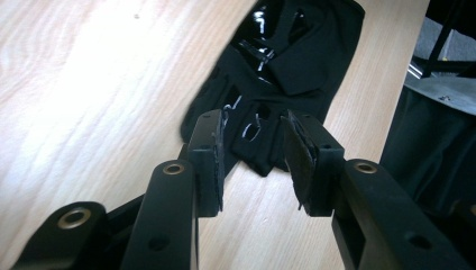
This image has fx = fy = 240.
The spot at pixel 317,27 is 16 mm above the table.
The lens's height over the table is 176 mm.
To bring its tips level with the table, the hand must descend 76 mm.
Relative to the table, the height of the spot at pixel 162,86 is 0 mm.
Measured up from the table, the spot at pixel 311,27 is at 16 mm.
